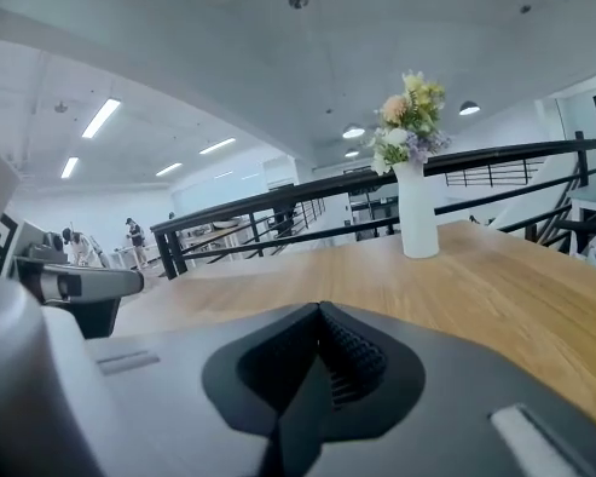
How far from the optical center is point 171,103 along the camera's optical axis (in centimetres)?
267.5

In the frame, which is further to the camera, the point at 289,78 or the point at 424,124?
the point at 289,78

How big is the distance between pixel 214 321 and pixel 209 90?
2262mm

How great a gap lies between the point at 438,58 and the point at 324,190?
444.9 centimetres

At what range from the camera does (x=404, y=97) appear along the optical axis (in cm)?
27.1

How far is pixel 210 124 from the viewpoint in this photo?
12.243 feet

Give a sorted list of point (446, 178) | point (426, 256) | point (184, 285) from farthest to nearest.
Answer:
point (446, 178) → point (184, 285) → point (426, 256)

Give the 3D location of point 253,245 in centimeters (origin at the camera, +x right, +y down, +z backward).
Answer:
(-23.4, 3.7, -96.3)

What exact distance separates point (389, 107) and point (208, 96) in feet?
6.94

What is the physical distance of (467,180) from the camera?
13.945 ft

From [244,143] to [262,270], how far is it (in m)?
5.10

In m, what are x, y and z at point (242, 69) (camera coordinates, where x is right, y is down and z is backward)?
(-0.869, -2.314, -1.924)

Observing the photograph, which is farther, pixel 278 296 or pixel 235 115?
pixel 235 115

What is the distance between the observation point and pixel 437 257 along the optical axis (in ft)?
1.20

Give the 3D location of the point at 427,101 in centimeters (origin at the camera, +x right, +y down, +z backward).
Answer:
(25.5, -27.2, -24.9)

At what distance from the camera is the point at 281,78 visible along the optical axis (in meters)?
2.71

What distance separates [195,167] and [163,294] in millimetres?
6177

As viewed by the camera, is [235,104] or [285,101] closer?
[235,104]

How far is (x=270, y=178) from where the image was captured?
5294mm

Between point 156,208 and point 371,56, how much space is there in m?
7.17

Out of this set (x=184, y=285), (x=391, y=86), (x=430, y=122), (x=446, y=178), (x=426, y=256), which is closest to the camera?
(x=430, y=122)

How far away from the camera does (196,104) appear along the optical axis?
156.4 cm

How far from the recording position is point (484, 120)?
286.5 cm
